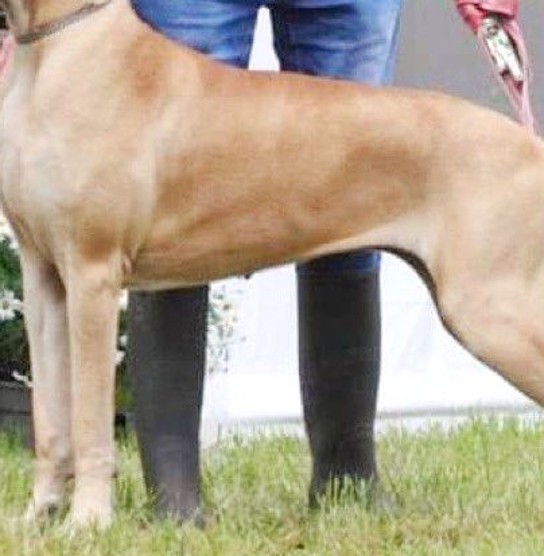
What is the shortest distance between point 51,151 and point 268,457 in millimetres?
3030

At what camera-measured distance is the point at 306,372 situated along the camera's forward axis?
10.8 metres

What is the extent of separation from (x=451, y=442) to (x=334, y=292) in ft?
6.83

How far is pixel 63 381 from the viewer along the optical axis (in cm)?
993

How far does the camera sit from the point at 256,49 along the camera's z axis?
41.8ft

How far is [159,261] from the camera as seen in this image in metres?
9.74

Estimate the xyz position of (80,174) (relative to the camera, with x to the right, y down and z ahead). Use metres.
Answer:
(-0.36, -0.20, 9.38)

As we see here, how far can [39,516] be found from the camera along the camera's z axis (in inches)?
391

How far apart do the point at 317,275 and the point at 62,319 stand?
878mm

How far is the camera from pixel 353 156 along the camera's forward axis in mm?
9723

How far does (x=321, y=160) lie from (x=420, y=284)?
3.73 m

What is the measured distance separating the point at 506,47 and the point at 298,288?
2.31 feet

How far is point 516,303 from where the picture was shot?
980 centimetres

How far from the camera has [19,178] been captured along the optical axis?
9.44 m

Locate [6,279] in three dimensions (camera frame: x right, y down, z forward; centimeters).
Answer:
(-71, 0, 1317)

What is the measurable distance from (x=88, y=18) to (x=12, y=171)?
34 cm

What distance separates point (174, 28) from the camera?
32.9 feet

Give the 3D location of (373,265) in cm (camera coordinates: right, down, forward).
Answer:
(22, -3, 1065)
